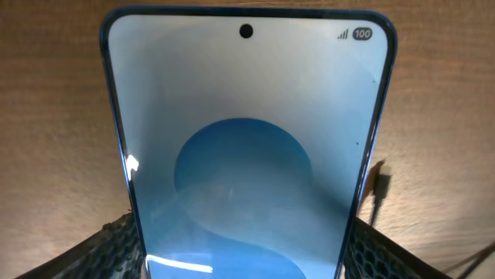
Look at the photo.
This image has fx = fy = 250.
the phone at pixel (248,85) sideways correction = Right 0.1 centimeters
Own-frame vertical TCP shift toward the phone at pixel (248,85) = Up
